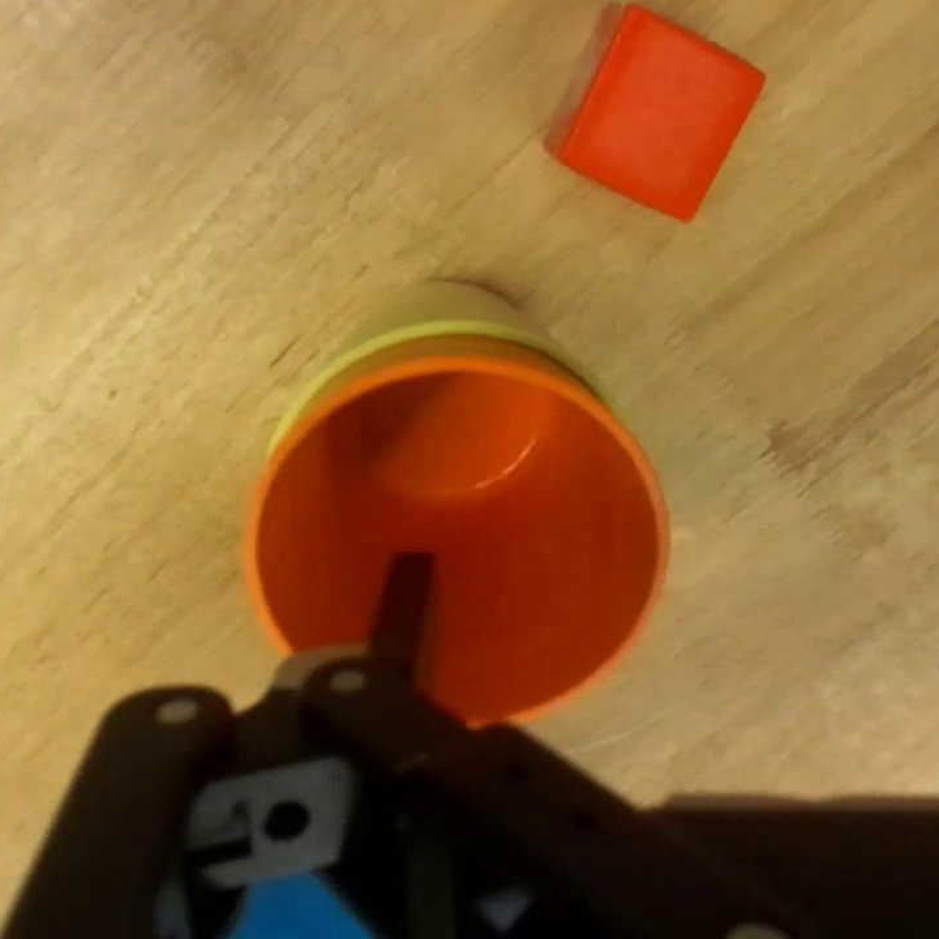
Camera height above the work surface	256 mm
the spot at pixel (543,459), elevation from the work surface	29 mm
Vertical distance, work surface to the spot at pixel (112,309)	0 mm
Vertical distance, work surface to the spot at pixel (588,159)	28 mm
